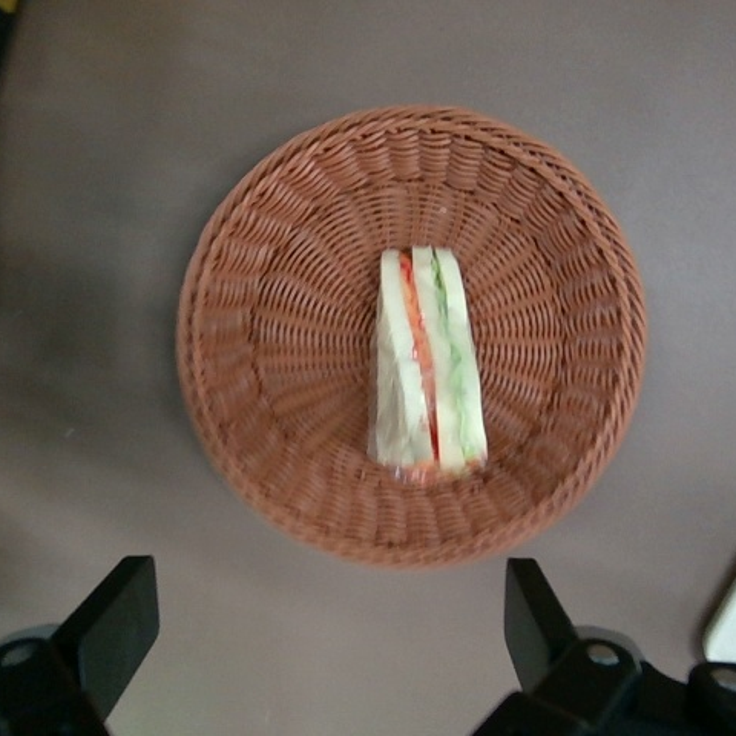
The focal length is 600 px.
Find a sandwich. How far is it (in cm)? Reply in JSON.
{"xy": [427, 359], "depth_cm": 33.8}
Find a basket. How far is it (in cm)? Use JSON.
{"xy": [252, 307], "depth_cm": 41.3}
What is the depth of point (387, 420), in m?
0.352
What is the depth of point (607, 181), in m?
0.405
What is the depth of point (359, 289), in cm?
40.2
